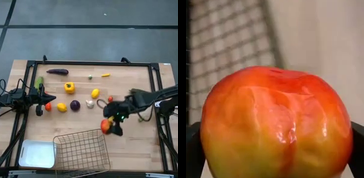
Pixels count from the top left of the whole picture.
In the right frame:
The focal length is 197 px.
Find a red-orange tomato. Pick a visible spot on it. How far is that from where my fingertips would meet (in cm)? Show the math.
Where the fingertips would meet: at (278, 130), depth: about 10.9 cm
Red-orange tomato: at (276, 129), depth: about 7.3 cm
Forward = object depth - fingertip depth = 7.3 - 10.9 = -3.6 cm
Right of the fingertips: about -0.4 cm
Down from the fingertips: about -0.6 cm
Total distance = sqrt(forward^2 + right^2 + down^2) = sqrt((-3.6)^2 + (-0.4)^2 + (-0.6)^2) = 3.7 cm
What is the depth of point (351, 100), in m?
0.256
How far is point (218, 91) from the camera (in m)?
0.089
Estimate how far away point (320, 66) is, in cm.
27.7
